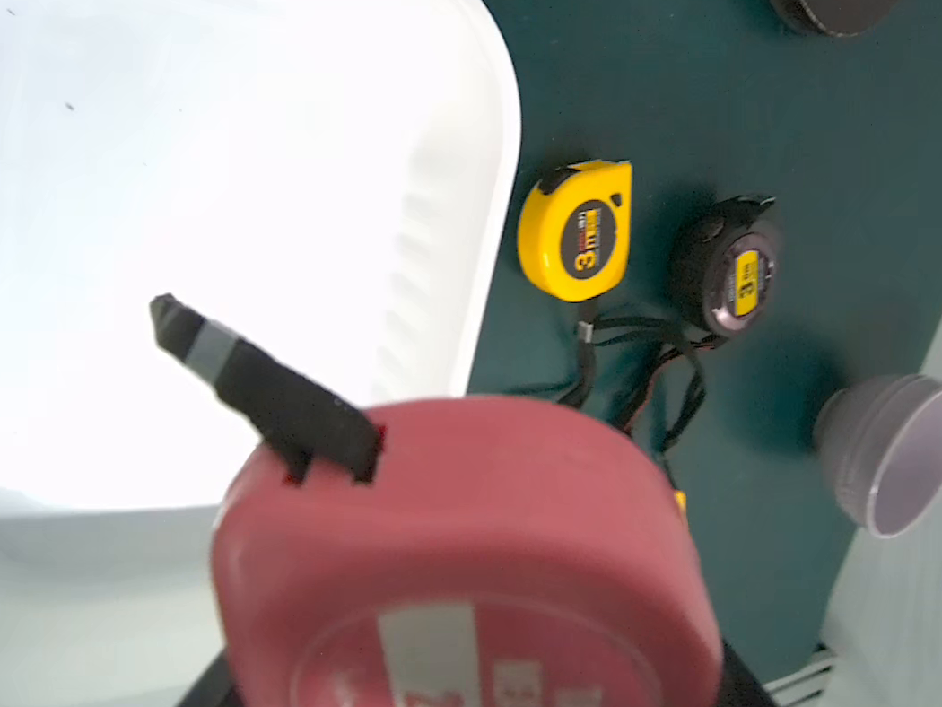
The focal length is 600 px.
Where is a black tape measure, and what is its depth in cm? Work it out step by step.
Position in the image: (723, 269)
Opposite edges: (715, 335), (732, 199)
Span in the image = sqrt((732 - 715)^2 + (335 - 199)^2) = 137 px
Real span: about 6.8 cm
Distance from the camera = focal length * real span / span in the image = 600 * 6.8 / 137 = 29.8 cm
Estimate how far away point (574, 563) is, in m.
0.06
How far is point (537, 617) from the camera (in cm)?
6.2
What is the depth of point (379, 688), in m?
0.07
